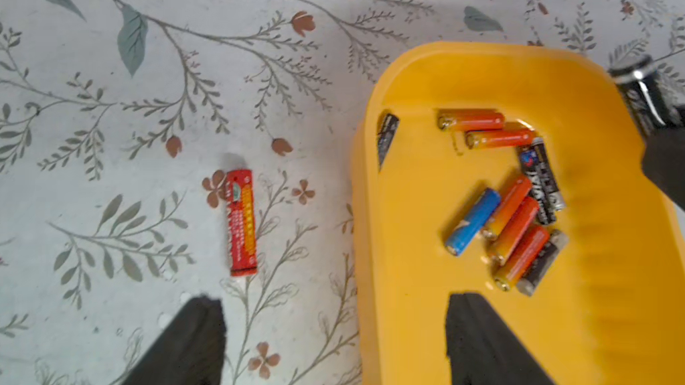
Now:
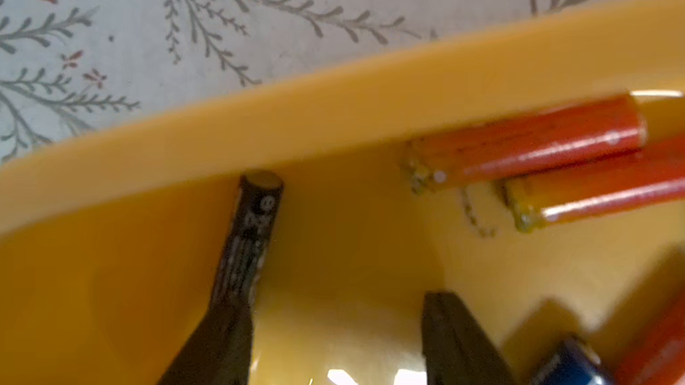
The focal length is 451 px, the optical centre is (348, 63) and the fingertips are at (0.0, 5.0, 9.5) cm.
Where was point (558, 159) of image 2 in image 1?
[481, 126]
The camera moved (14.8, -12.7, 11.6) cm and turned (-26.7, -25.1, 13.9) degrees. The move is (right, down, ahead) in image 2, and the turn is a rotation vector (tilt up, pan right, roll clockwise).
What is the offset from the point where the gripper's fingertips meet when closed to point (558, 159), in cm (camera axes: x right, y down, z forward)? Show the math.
Same point in image 1: (481, 126)
Lens distortion: small
Without the rotation = (481, 126) rotated by (26.7, 25.1, -13.9) degrees = (758, -186)
Parallax in y = -186 - 159 = -345 px
Pixels from centre = -186 - 63 = -249 px
Depth = (focal length × move down - pixels from centre × move ahead) / parallax = (451 × (-12.7) - (-249) × 11.6) / (-345) = (-5727.7 - (-2888.4)) / (-345) = -2839.3 / (-345) = 8.2 cm
Right of the camera ≈ 3.8 cm
Down from the camera ≈ 1.6 cm
Offset = (right, down, depth) - fingertips = (3.8, 1.6, 8.2) - (0.0, 5.0, 9.5) = (3.8, -3.4, -1.3) cm
Between the fingers? no
